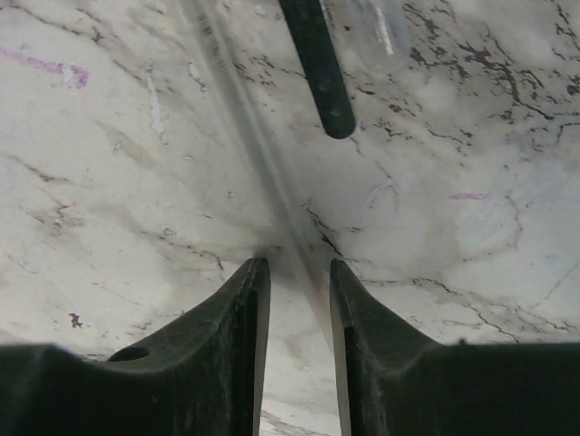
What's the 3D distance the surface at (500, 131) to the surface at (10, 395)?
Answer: ~11.8 cm
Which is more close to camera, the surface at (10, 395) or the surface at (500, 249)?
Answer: The surface at (10, 395)
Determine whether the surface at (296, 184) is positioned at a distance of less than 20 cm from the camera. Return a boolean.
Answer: True
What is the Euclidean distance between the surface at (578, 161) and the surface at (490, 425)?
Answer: ~11.6 cm
